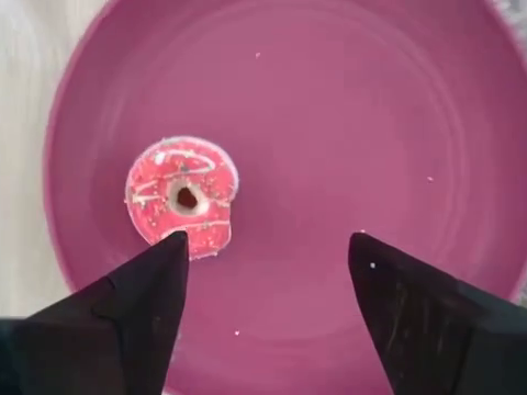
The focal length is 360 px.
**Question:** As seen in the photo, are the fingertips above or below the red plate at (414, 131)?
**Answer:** below

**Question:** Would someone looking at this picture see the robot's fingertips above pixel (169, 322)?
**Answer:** yes

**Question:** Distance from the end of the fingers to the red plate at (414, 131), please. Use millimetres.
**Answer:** 105 millimetres

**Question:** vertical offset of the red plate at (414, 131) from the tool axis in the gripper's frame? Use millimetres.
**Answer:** up: 27 millimetres

